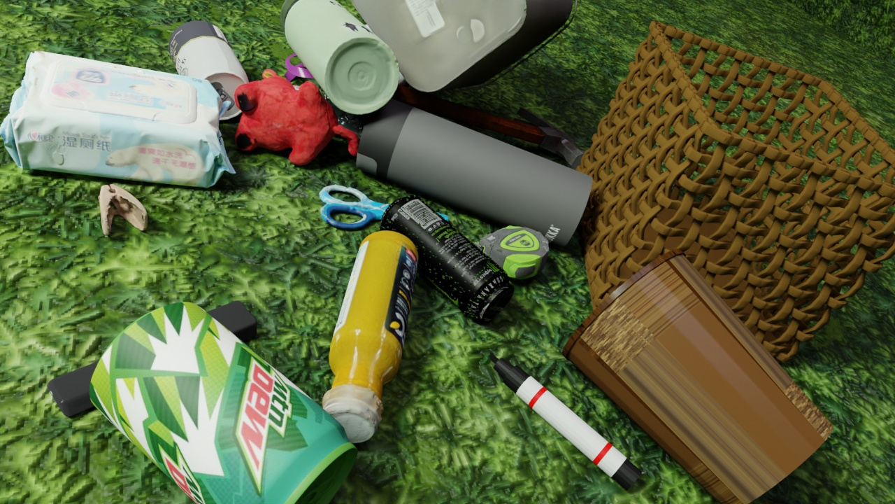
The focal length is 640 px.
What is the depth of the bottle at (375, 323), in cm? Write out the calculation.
Edge pixels: (390, 231), (349, 440)
Actual span parallel to the image plane ≈ 16.4 cm
Span in pixels = √((390 − 349)² + (440 − 231)²) = 213 px
Distance from the camera = focal length × actual span ÷ span in pixels = 640 × 16.4 ÷ 213 = 49.3 cm
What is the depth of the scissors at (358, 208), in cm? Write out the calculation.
Edge pixels: (320, 191), (381, 219)
Actual span parallel to the image plane ≈ 6.8 cm
Span in pixels = √((381 − 320)² + (219 − 191)²) = 67 px
Distance from the camera = focal length × actual span ÷ span in pixels = 640 × 6.8 ÷ 67 = 65.0 cm
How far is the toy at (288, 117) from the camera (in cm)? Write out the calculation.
Edge pixels: (236, 104), (358, 137)
Actual span parallel to the image plane ≈ 13.3 cm
Span in pixels = √((358 − 236)² + (137 − 104)²) = 126 px
Distance from the camera = focal length × actual span ÷ span in pixels = 640 × 13.3 ÷ 126 = 67.6 cm
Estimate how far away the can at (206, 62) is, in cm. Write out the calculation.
Edge pixels: (183, 23), (235, 117)
Actual span parallel to the image plane ≈ 11.6 cm
Span in pixels = √((235 − 183)² + (117 − 23)²) = 107 px
Distance from the camera = focal length × actual span ÷ span in pixels = 640 × 11.6 ÷ 107 = 69.4 cm
